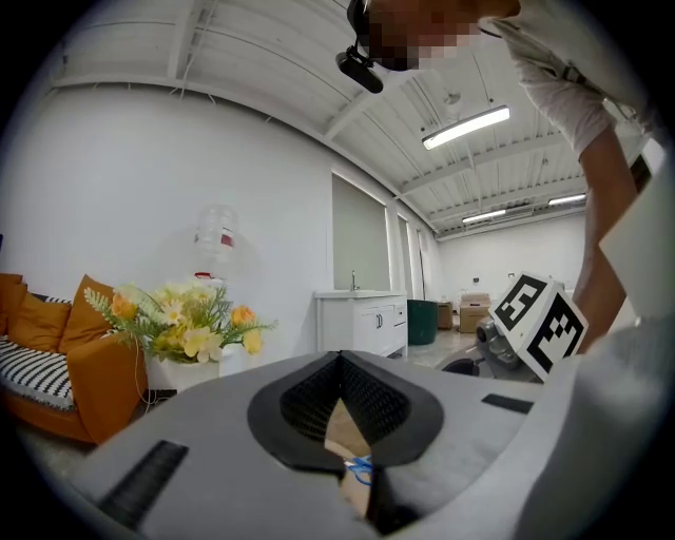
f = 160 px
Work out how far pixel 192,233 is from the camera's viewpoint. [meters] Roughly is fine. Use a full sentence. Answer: Pixel 192,233 sits 0.9 meters from the camera.
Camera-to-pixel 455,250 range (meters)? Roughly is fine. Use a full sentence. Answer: The image puts pixel 455,250 at a depth of 4.6 meters.
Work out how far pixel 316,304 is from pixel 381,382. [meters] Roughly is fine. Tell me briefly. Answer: Straight-line distance, pixel 316,304 to pixel 381,382: 1.5 meters.
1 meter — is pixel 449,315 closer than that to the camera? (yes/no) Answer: No
